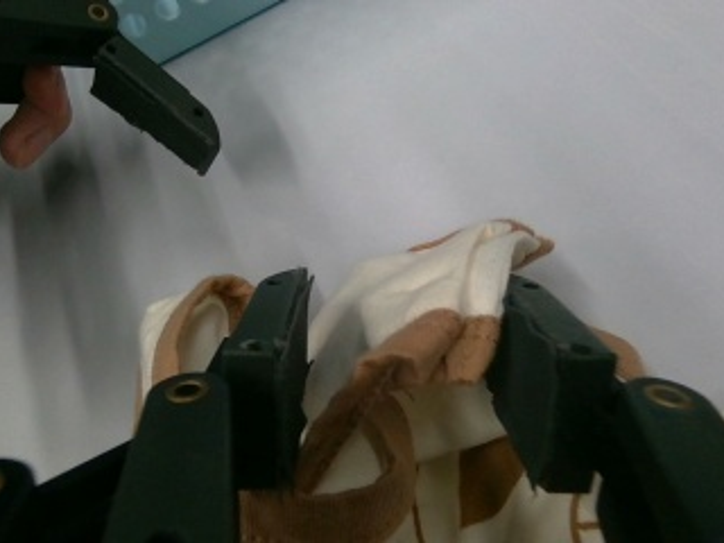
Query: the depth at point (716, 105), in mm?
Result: Roughly 153 mm from the viewpoint.
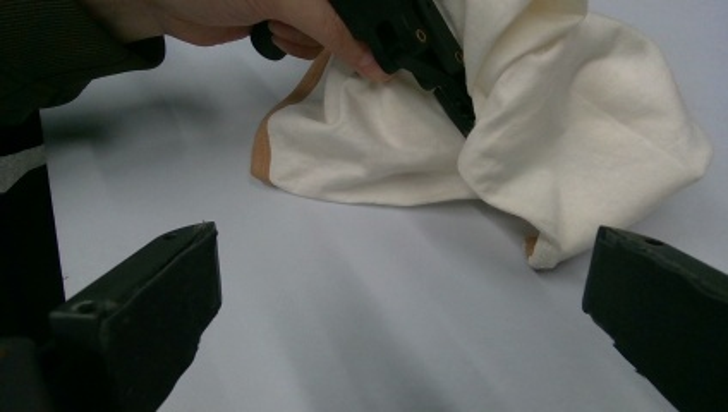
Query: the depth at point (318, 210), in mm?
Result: Roughly 193 mm from the viewpoint.
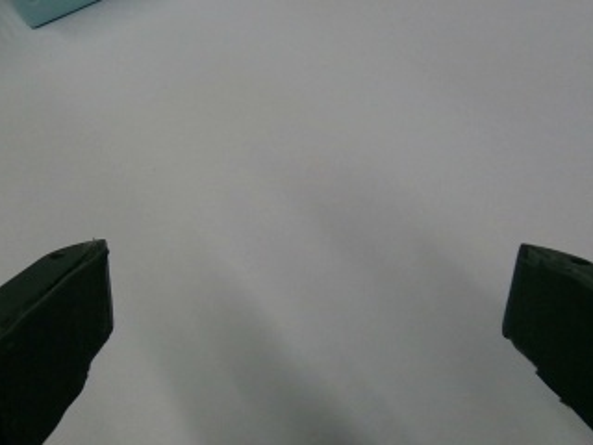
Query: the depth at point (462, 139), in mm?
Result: Roughly 210 mm from the viewpoint.
